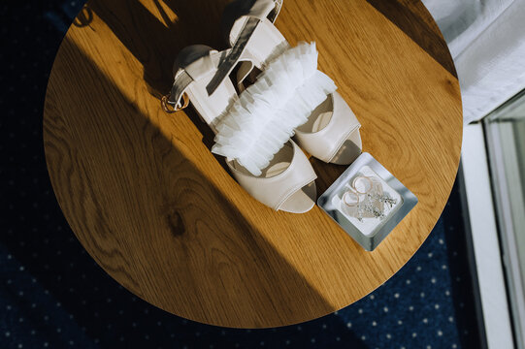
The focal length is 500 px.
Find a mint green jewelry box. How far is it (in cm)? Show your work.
Position in the image: (368, 204)
Opposite edges: (325, 191), (408, 212)
Apparent size = √((408 - 325)² + (212 - 191)²) = 86 px
True size ≈ 9.5 cm
Distance from the camera = focal length × true size / apparent size = 500 × 9.5 / 86 = 55.2 cm
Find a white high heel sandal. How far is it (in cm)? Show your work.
Position in the image: (218, 112)
Opposite edges: (178, 56), (306, 211)
Apparent size = √((306 - 178)² + (211 - 56)²) = 201 px
True size ≈ 21.9 cm
Distance from the camera = focal length × true size / apparent size = 500 × 21.9 / 201 = 54.5 cm
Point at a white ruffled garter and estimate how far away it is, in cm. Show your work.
Position in the image: (273, 108)
Opposite edges: (229, 158), (316, 50)
Apparent size = √((316 - 229)² + (158 - 50)²) = 139 px
True size ≈ 15.0 cm
Distance from the camera = focal length × true size / apparent size = 500 × 15.0 / 139 = 54.0 cm
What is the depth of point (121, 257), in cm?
56.9
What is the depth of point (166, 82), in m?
0.591
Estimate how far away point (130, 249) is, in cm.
57.0
